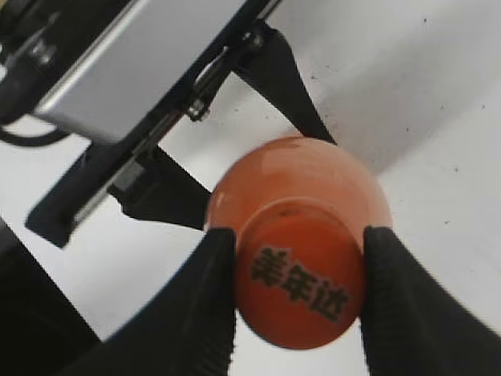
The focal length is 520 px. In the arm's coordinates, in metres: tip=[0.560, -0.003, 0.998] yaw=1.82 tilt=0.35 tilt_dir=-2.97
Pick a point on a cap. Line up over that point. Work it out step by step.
Cap: at (298, 285)
Spot straight below the gripper: (300, 269)
Error right in the image ≈ -0.001 m
Error up in the image ≈ 0.000 m
Image right, in the arm's axes = (cos(yaw), sin(yaw)) = (cos(1.82), sin(1.82)) = (-0.247, 0.969)
Image up, in the arm's axes = (-sin(yaw), cos(yaw)) = (-0.969, -0.247)
Move = error right × image right + error up × image up = -0.001 × (-0.247, 0.969) + 0.000 × (-0.969, -0.247) = (0.000, -0.001) m
Target = tip + move = (0.560, -0.003) + (0.000, -0.001) = (0.560, -0.004) m
Length of the move = √(0.000² + (-0.001)²) = 0.001 m
Lined up before moving (within 0.02 m)? 0.001 < 0.02, so yes
